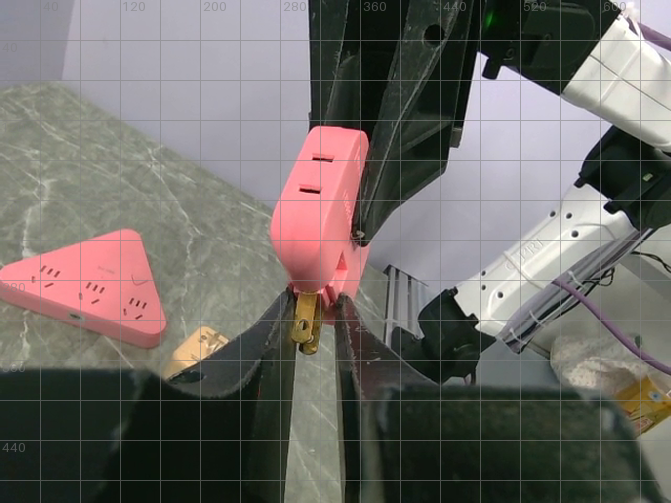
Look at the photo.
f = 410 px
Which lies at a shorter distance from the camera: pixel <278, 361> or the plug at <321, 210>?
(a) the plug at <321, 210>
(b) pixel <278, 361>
b
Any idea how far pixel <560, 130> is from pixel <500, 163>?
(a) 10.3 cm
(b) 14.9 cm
a
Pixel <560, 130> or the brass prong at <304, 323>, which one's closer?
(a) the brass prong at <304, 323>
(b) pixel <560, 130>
a
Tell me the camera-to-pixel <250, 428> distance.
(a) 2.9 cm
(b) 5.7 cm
b
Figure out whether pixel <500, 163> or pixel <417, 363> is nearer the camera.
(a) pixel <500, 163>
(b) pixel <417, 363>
b
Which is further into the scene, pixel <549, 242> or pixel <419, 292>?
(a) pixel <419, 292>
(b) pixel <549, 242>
a
